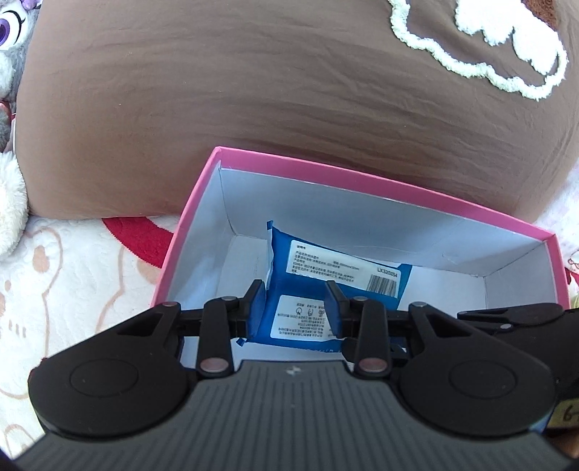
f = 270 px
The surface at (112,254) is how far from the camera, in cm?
Roughly 20.8 cm from the viewpoint.
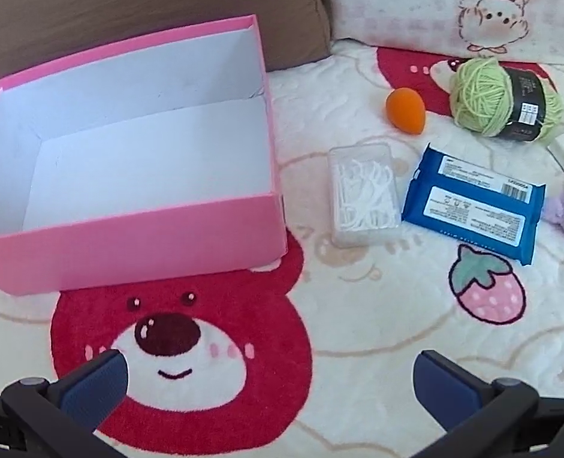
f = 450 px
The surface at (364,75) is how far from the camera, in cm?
Roughly 48.1 cm from the viewpoint.
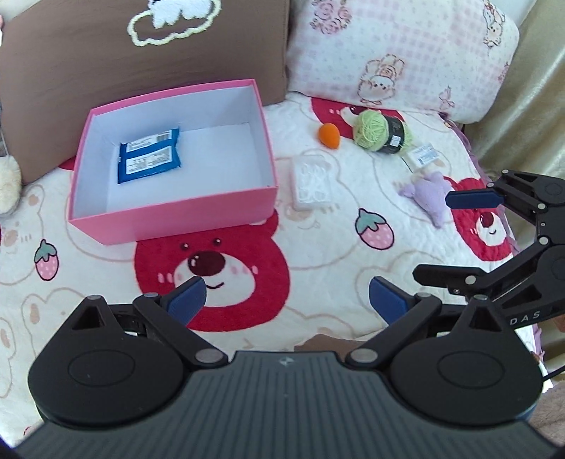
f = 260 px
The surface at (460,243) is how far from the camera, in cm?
Roughly 42.9 cm from the viewpoint.
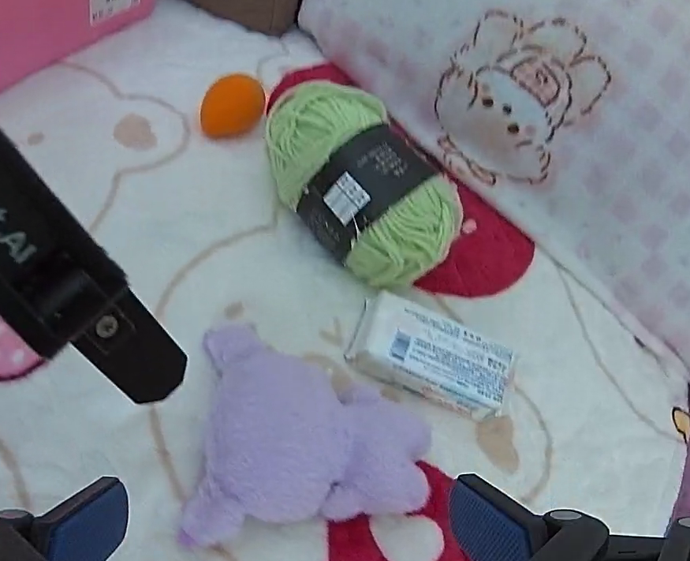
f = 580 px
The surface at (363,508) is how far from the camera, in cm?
Roughly 24.0 cm from the viewpoint.
